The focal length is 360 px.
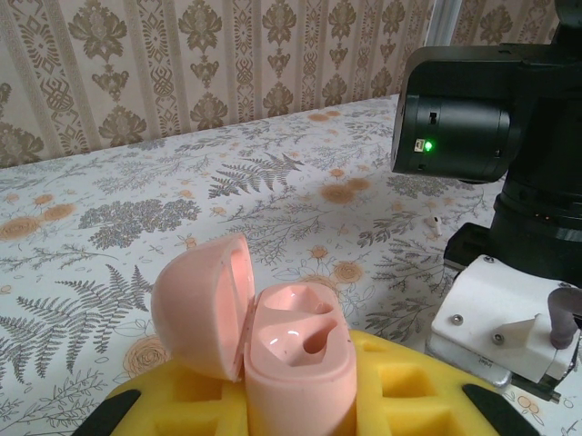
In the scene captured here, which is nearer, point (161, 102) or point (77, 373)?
point (77, 373)

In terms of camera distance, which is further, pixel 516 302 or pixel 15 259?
pixel 15 259

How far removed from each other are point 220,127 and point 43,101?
25.6 centimetres

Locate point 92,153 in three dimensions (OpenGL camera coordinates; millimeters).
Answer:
(-299, 96, -520)

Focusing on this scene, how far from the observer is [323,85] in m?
0.722

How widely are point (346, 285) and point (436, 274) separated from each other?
0.095m

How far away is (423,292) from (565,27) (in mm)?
230

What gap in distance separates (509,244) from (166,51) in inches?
20.37

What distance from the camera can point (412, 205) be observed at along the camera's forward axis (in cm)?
45.4

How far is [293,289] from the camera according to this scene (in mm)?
93

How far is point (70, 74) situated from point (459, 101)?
0.497m

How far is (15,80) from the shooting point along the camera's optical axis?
1.446 feet

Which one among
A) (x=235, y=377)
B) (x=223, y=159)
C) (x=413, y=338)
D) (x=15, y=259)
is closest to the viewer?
(x=235, y=377)

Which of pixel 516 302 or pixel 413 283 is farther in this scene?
pixel 413 283

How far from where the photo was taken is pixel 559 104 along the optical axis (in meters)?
0.174

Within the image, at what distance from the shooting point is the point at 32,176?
461 mm

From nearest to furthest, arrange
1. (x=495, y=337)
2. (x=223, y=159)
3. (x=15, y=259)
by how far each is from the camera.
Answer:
(x=495, y=337) → (x=15, y=259) → (x=223, y=159)

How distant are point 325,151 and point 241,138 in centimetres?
14.1

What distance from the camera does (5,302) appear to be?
30.0cm

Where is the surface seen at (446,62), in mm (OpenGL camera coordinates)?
(76, 78, -175)

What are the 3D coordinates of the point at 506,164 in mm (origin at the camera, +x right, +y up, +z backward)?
(113, 28, -186)

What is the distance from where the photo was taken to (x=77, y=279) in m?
0.326

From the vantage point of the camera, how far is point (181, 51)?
534 millimetres
